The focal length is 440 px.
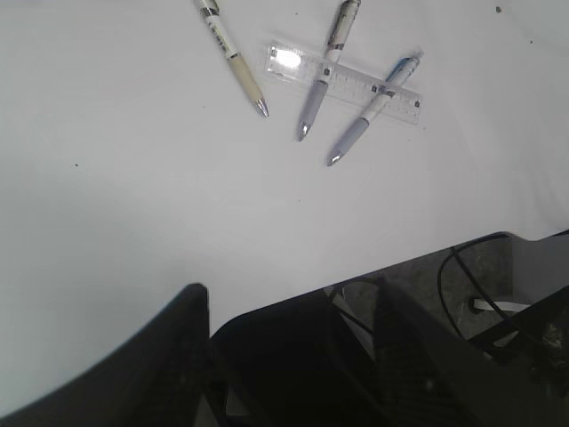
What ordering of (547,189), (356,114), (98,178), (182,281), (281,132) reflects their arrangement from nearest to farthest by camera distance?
(98,178), (182,281), (281,132), (356,114), (547,189)

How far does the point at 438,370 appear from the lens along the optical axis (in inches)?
3.05

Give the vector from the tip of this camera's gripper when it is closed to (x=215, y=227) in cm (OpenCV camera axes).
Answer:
(-6.0, -0.9, 24.0)

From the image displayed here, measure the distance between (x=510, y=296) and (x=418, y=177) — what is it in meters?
1.318

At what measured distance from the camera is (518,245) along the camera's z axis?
4.748ft

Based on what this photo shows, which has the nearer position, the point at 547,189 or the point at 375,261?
the point at 375,261

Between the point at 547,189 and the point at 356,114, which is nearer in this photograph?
the point at 356,114

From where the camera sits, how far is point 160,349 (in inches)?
3.33

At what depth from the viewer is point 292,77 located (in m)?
0.378

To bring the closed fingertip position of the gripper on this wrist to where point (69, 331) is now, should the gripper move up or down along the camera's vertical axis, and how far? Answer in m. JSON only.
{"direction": "down", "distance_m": 0.064}

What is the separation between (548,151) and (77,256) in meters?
0.501

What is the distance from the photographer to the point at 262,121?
37.2 cm

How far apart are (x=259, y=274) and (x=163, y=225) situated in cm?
9.2

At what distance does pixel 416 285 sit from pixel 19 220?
1281 mm

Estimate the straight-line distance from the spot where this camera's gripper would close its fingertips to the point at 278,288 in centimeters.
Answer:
27.0

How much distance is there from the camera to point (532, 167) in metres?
0.501

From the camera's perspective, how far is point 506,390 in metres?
0.071

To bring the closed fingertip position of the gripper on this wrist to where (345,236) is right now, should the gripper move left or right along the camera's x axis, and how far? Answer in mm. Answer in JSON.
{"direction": "right", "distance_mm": 54}

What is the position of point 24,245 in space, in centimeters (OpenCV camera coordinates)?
(-18.2, 3.2, 30.8)

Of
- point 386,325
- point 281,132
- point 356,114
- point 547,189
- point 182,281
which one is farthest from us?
point 547,189

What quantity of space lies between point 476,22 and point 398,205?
20.9 centimetres

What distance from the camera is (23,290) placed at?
309 mm

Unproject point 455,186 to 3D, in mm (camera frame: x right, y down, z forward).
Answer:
(178, -14, 459)

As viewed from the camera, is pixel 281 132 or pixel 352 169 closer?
pixel 281 132

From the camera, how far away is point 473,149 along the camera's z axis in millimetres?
466

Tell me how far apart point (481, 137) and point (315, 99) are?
0.205 meters

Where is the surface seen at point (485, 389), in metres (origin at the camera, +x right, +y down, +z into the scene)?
(0.032, 0.031, 0.071)
